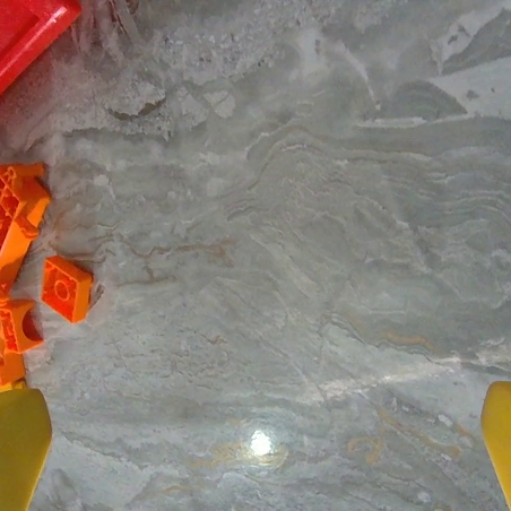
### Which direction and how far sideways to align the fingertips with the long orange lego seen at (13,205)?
left 14.8 cm

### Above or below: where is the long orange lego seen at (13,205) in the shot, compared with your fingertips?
above

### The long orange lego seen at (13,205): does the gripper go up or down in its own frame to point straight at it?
down

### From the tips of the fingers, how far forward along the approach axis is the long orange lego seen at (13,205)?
17.6 cm

